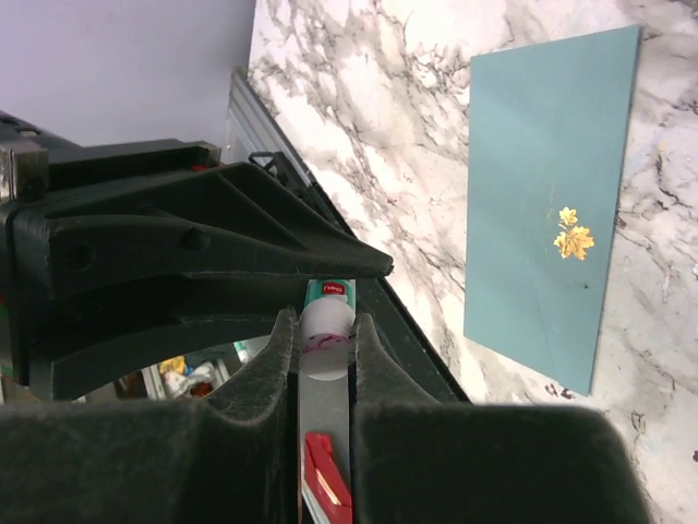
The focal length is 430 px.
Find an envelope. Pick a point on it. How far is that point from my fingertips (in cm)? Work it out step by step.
Where the fingertips would meet: pixel (335, 321), depth ≈ 14.9 cm
Envelope: pixel (549, 103), depth ≈ 26.3 cm
Forward = object depth - fingertip depth = 26.3 - 14.9 = 11.4 cm
Right of the fingertips ≈ 12.8 cm
Down from the fingertips ≈ -12.0 cm
Distance = √(forward² + right² + down²) = √(11.4² + 12.8² + (-12.0)²) = 20.9 cm
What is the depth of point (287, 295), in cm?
17.0
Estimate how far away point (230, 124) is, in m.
0.74
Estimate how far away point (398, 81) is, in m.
0.37
